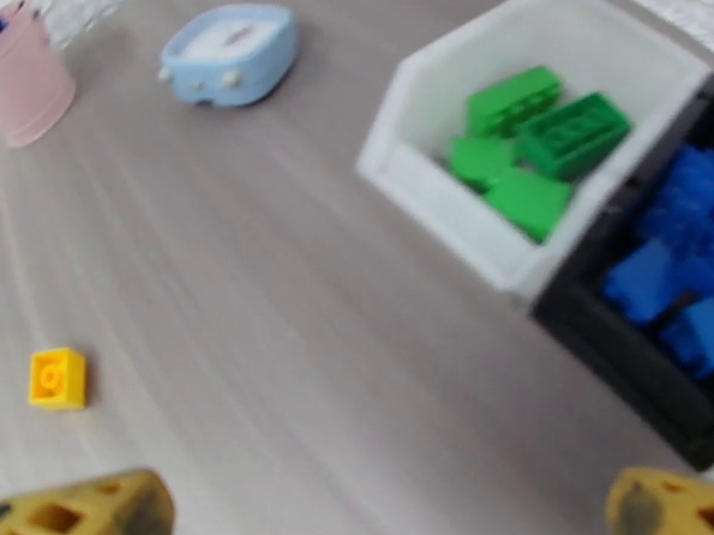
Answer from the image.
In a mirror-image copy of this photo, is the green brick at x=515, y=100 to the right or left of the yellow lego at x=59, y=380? left
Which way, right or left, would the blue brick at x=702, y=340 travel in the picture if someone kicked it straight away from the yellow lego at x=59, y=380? right
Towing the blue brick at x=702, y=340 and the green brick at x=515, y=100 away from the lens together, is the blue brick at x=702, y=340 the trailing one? yes
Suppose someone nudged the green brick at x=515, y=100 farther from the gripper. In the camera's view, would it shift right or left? right
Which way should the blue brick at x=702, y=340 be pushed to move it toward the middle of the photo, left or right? left
